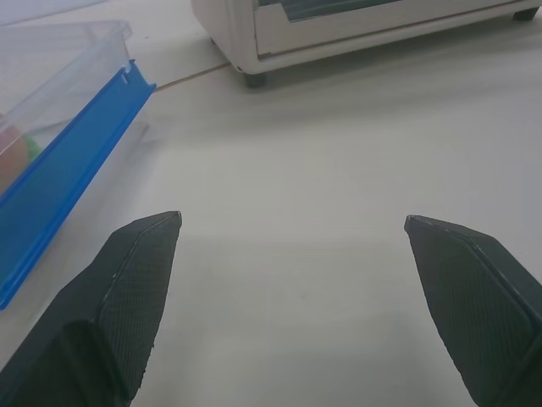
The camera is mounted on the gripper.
(1) Quick one: depth of the surface at (480, 242)? No need to be exact.
Solution: 7 centimetres
(2) Quick one: depth of the surface at (488, 256)? No need to be exact.
Solution: 7 centimetres
(3) Quick one: depth of the surface at (472, 281)? No need to be exact.
Solution: 7 centimetres
(4) Quick one: depth of the surface at (446, 247)? No need to be exact.
Solution: 8 centimetres
